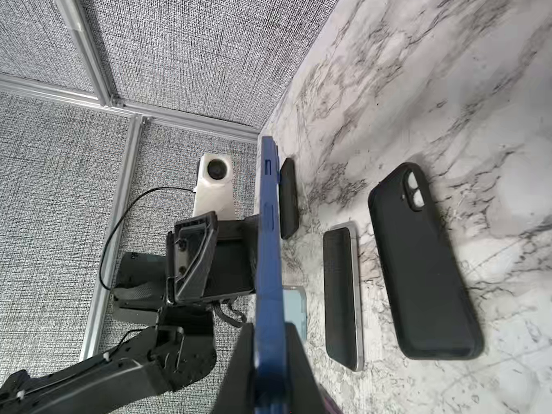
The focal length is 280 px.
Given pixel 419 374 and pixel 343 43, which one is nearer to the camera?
pixel 419 374

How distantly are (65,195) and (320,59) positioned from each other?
0.75 m

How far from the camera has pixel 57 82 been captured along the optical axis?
0.74 m

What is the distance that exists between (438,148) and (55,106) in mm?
984

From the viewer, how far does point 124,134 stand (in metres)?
0.82

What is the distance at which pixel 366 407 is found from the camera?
11.77 inches

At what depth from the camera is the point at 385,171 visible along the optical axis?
29.9 cm

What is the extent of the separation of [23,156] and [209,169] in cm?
76.1

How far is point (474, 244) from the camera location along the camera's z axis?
0.668ft

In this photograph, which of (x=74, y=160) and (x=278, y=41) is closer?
(x=278, y=41)

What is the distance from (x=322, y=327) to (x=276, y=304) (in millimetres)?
345

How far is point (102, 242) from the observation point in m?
0.76

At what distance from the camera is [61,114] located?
77.7 cm

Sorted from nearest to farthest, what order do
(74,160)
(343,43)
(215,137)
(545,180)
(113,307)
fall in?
(545,180) → (113,307) → (343,43) → (74,160) → (215,137)

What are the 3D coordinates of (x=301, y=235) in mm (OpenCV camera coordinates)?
(44, 45, 492)

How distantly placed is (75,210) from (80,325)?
0.918 ft

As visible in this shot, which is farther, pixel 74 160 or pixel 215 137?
pixel 215 137

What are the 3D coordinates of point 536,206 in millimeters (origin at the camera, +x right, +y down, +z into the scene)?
(157, -1, 169)

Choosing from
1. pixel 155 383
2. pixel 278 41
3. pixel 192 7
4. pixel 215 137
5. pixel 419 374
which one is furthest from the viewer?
pixel 215 137

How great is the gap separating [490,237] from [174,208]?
79.9 centimetres

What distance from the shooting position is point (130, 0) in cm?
50.1

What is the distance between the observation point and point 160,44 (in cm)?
60.5

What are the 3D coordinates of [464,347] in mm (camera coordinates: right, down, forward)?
(132, 91, 203)
